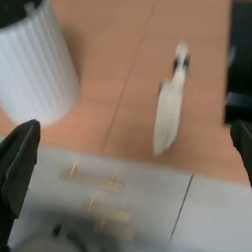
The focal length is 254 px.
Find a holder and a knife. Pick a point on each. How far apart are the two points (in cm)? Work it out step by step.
Holder: at (18, 58), depth: about 35.5 cm
Knife: at (170, 101), depth: about 42.6 cm
Difference in the image plane: about 23.4 cm
Depth difference = 42.6 - 35.5 = 7.1 cm
Distance = sqrt(difference in the image plane^2 + depth difference^2) = sqrt(23.4^2 + 7.1^2) = 24.5 cm
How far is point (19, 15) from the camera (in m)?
0.347
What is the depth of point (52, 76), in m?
0.413
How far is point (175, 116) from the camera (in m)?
0.416
